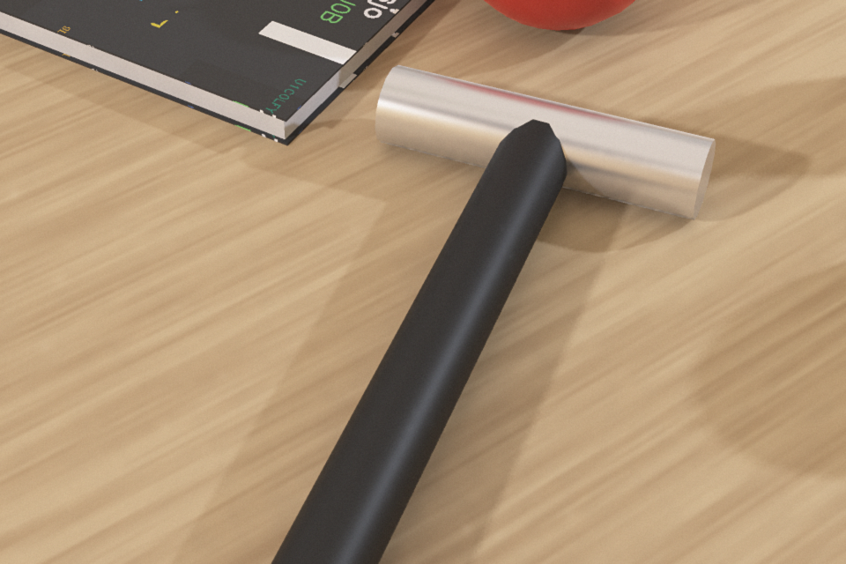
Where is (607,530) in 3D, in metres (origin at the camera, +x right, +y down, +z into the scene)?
(0.050, 0.068, 0.451)

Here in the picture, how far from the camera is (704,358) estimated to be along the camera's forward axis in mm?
497

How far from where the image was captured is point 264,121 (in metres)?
0.568

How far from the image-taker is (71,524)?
1.478ft

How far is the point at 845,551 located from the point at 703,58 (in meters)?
0.222

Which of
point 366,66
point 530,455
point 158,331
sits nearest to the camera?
point 530,455

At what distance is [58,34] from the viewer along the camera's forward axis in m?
0.598

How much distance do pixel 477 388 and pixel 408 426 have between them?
47 millimetres

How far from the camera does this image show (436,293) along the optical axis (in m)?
0.481

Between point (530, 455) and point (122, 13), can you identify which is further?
point (122, 13)

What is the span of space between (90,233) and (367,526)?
16.6 cm

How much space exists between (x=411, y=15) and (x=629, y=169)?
13.3 cm

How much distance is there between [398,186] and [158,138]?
8.7cm

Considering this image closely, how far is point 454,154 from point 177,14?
0.126 metres

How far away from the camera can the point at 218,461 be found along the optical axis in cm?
46.7

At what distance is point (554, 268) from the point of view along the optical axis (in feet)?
1.722

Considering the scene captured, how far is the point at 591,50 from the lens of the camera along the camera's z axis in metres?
0.608

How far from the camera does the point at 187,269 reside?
1.717 feet

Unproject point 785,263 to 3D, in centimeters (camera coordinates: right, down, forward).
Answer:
(11.6, -0.6, 52.7)

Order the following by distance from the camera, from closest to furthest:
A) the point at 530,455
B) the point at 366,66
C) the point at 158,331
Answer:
the point at 530,455 → the point at 158,331 → the point at 366,66

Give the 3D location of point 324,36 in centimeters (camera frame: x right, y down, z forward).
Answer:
(-3.5, -8.8, 59.4)

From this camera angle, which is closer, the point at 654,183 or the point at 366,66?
the point at 654,183

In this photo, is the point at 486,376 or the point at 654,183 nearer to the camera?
the point at 486,376
